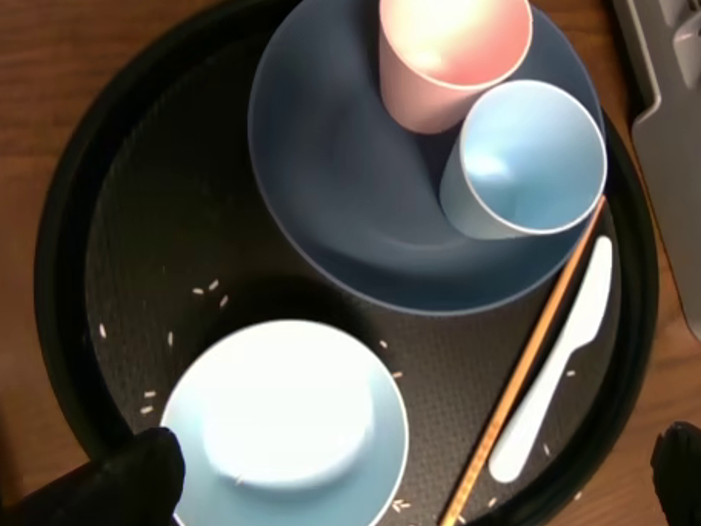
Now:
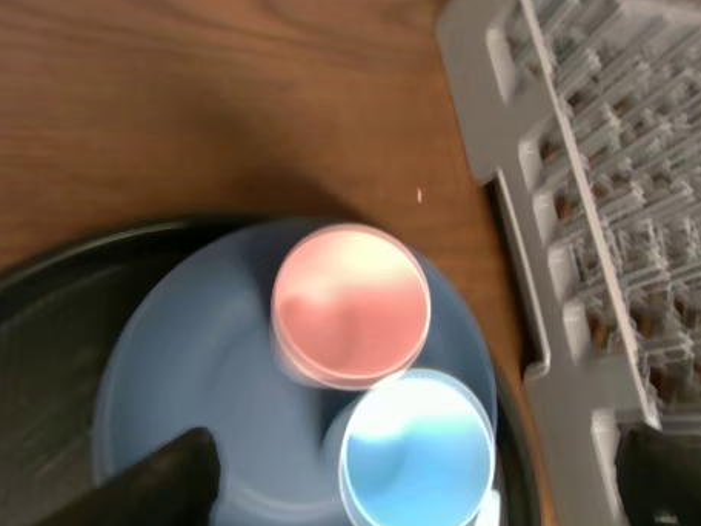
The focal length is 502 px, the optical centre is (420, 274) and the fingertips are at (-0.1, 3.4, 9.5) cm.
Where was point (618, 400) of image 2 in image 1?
out of view
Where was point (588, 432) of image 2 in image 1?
out of view
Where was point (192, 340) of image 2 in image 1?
[310, 99]
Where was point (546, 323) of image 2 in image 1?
[655, 61]
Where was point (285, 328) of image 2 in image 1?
[392, 42]
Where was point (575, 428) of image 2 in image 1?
[689, 155]
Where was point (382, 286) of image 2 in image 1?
[480, 15]
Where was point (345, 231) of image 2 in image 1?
out of view
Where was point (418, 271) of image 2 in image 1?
out of view
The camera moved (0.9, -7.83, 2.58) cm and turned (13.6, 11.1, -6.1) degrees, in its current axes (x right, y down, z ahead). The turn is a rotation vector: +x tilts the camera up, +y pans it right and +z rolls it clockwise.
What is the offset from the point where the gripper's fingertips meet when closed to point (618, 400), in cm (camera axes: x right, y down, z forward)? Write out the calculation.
Match in image 1: out of view, so can't triangulate
Depth by eye ≈ 29.0 cm
Right of the camera ≈ 11.6 cm
Down from the camera ≈ 7.4 cm
From the fingertips = (right, down, depth) - fingertips = (11.6, 7.4, 29.0) - (-0.1, 3.4, 9.5) = (11.7, 4.0, 19.5) cm
Would closing now pinch that exact spot? no
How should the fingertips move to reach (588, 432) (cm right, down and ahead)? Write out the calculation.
Match in image 1: out of view, so can't triangulate
Depth by eye ≈ 31.0 cm
Right of the camera = (x - centre x) * depth / focal length = (588 - 420) * 31.0 / 502 = 10.4 cm
Down from the camera = (y - centre y) * depth / focal length = (432 - 274) * 31.0 / 502 = 9.8 cm
From the fingertips = (right, down, depth) - fingertips = (10.4, 9.8, 31.0) - (-0.1, 3.4, 9.5) = (10.5, 6.4, 21.5) cm
Would closing now pinch that exact spot? no
